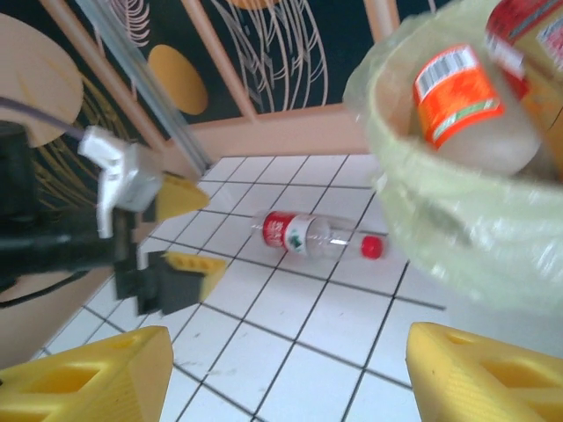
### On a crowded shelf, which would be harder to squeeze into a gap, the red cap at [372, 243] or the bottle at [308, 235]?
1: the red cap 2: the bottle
2

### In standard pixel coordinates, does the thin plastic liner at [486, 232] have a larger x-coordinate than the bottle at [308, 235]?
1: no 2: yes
2

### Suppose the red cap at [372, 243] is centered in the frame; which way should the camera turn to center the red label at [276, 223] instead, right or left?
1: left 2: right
1

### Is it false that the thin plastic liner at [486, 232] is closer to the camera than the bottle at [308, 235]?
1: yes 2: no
2

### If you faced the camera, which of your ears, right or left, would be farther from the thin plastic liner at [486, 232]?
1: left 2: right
2

